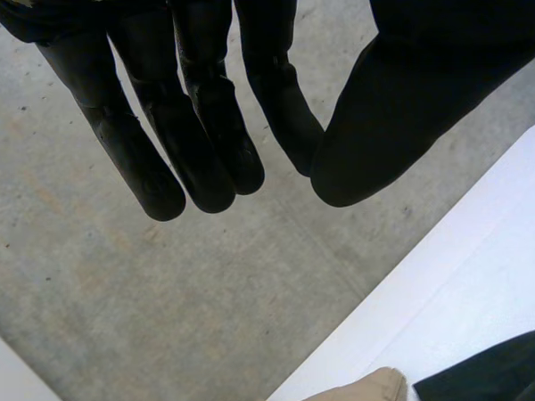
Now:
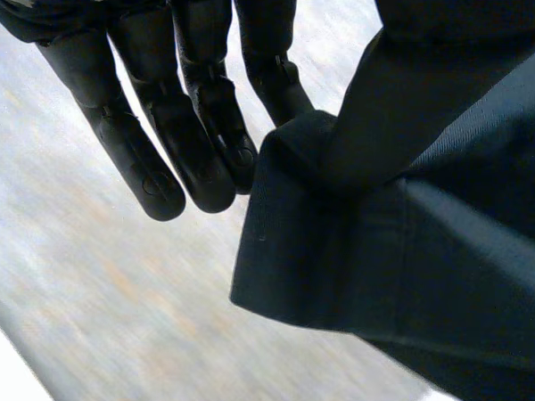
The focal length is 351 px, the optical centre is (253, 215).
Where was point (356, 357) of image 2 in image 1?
[292, 266]
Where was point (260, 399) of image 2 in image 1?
[199, 308]
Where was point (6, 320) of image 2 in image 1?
out of view
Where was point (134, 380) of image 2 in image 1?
[67, 294]
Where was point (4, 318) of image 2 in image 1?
out of view
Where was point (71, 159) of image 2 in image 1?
out of view
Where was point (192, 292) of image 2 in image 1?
[125, 206]
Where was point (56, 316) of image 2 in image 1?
out of view
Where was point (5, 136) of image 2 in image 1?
out of view
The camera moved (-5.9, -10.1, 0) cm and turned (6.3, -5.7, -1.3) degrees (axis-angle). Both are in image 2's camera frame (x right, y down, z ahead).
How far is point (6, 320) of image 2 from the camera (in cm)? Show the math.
Same point in image 1: out of view, so can't triangulate
Estimated depth ≈ 65.1 cm
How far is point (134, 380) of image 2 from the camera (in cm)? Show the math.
Same point in image 1: (67, 294)
Lens distortion: small
Corrected for the turn = (67, 294) rotated by (-6.3, 5.7, 1.3) degrees = (103, 327)
Disparity in y = 327 − 380 = -53 px
Pixels from centre = 327 − 215 = 112 px
Depth = (focal length × move down − pixels from centre × move ahead) / disparity = (351 × (-10.1) − 112 × 0) / (-53) = (-3545.1 − 0) / (-53) = -3545.1 / (-53) = 66.9 cm
